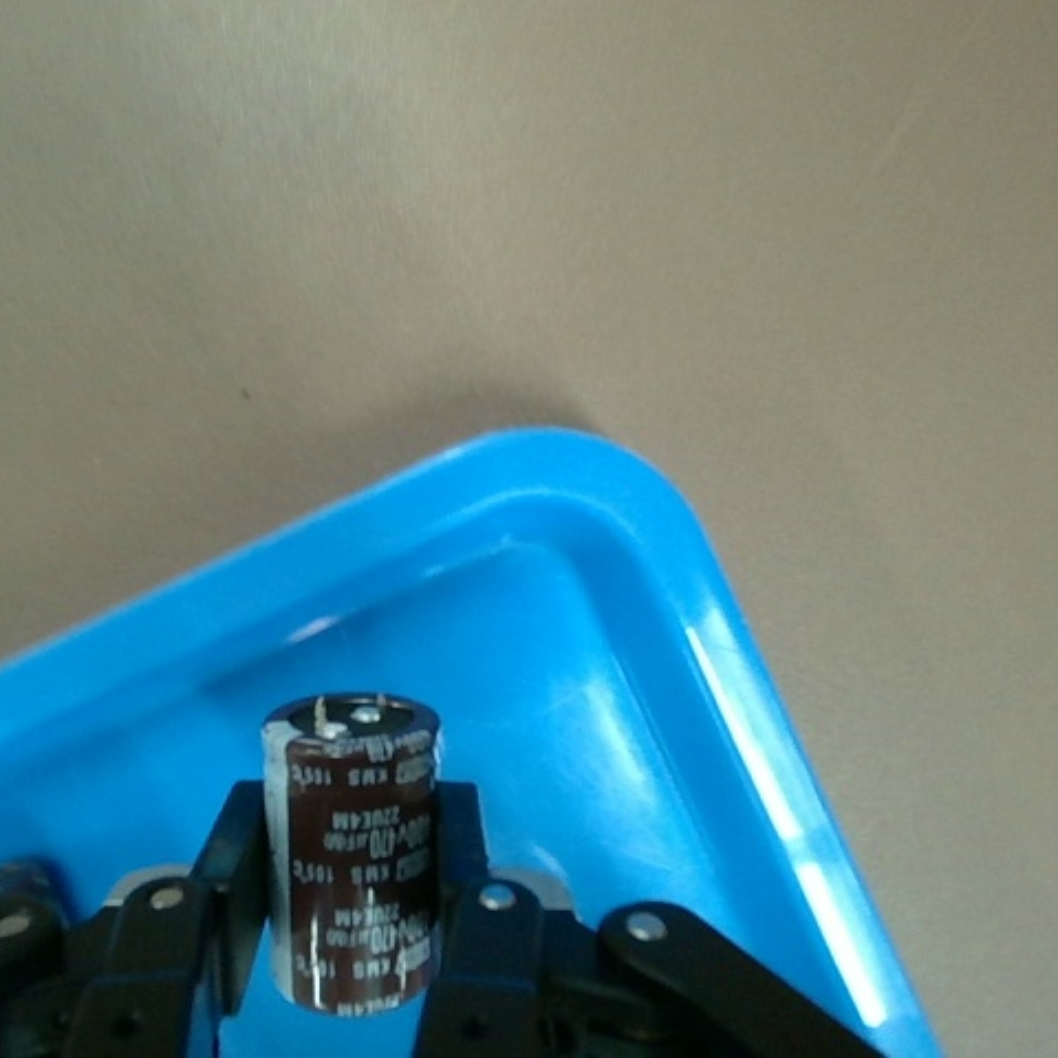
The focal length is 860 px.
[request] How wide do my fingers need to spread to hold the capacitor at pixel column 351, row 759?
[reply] 2.6 centimeters
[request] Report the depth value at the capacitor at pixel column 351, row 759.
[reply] 13.2 centimeters
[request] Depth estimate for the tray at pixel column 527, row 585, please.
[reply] 19.8 centimeters
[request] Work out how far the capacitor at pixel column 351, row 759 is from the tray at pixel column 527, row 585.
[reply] 7.9 centimeters
